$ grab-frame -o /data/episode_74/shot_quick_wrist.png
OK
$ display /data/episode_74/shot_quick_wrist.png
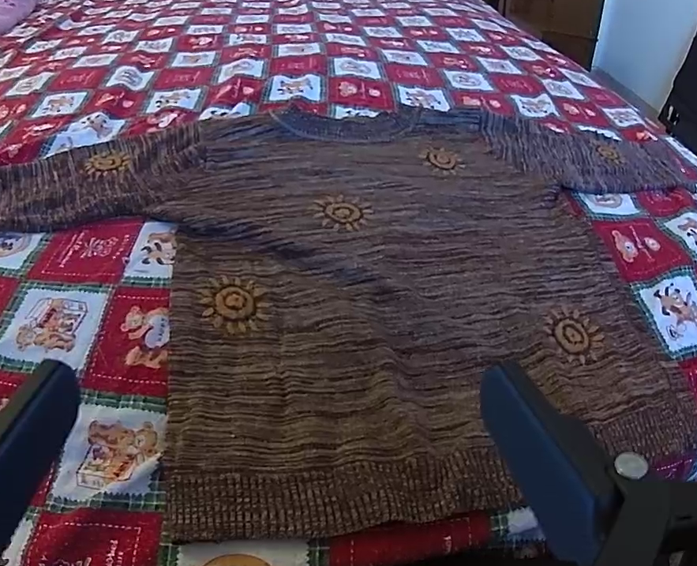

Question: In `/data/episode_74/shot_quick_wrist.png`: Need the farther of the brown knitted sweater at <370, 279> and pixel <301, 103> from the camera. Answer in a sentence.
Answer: The more distant is pixel <301, 103>.

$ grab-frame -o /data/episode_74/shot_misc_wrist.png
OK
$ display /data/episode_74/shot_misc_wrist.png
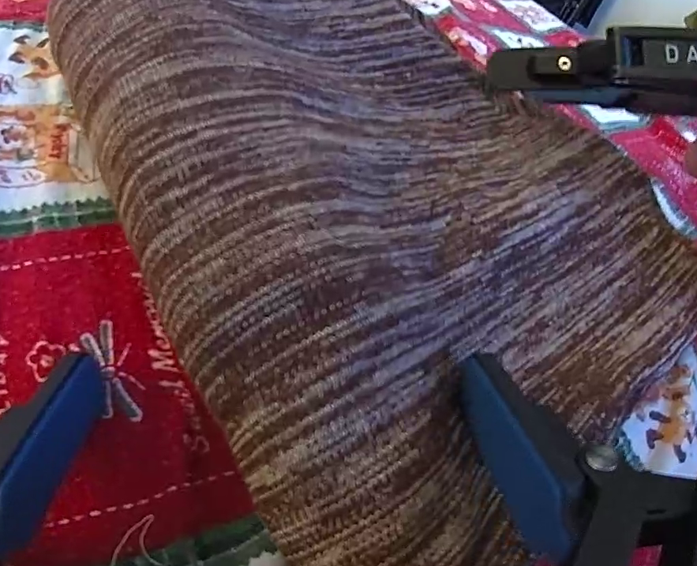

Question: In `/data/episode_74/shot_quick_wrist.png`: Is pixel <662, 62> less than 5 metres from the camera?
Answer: Yes.

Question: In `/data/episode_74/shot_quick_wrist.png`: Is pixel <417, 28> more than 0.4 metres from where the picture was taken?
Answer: Yes.

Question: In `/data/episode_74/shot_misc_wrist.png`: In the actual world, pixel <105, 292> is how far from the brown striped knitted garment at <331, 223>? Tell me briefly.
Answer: About 0.067 metres.

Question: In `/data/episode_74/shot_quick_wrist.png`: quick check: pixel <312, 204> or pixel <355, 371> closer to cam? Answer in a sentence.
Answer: It's pixel <355, 371>.

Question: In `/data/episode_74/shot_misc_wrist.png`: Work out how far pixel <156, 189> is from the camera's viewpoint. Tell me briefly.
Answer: Roughly 0.106 metres from the viewpoint.

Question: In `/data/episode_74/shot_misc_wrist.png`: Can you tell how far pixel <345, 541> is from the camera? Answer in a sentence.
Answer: The camera is 0.082 metres from pixel <345, 541>.

